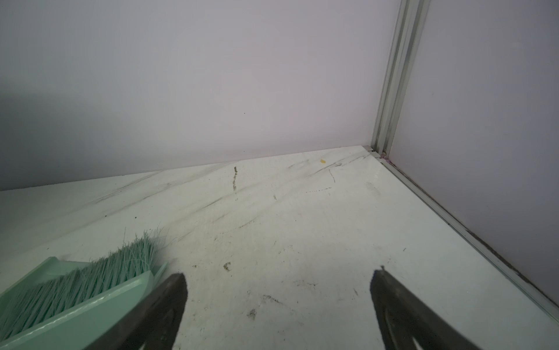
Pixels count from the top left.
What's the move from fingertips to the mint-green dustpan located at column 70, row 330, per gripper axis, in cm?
left by 18.6 cm; down by 11.6 cm; forward by 3.9 cm
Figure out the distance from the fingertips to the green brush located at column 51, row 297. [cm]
25.3 cm
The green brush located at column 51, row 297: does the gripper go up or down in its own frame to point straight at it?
down
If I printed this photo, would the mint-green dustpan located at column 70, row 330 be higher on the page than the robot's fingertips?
no
